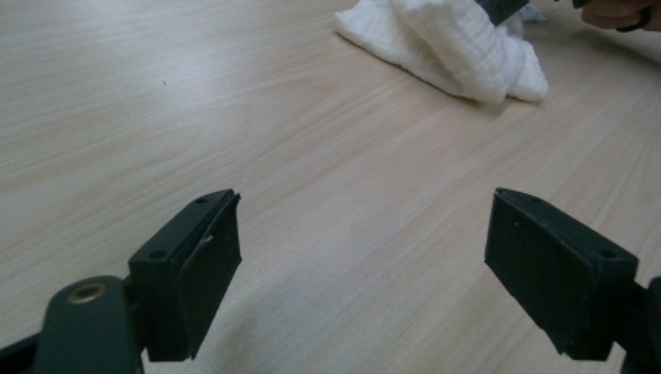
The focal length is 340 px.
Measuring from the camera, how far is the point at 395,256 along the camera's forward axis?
150 mm

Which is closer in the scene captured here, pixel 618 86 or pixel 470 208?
pixel 470 208

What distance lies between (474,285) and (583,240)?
0.09 m

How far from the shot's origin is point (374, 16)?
24.9 cm

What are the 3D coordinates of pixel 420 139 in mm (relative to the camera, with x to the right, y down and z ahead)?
(52, -28, 198)

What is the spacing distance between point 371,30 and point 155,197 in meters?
0.19

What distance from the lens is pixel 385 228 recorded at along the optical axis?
15.8 cm

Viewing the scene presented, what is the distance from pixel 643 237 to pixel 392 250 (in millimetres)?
140

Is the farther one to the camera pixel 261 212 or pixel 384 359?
pixel 261 212

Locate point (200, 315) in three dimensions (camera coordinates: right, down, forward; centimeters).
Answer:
(-2.8, 2.8, 7.2)

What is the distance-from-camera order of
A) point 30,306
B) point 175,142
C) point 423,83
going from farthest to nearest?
1. point 423,83
2. point 175,142
3. point 30,306

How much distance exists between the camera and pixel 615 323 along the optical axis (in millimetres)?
64

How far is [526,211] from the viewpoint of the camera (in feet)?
0.26

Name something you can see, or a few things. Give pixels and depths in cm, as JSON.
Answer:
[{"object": "cloth", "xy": [448, 47], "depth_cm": 21.3}]

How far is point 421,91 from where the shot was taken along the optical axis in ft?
0.75

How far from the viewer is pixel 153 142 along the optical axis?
0.552 feet

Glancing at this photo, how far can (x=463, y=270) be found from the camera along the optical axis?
0.494 ft

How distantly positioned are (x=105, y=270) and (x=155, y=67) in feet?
0.42
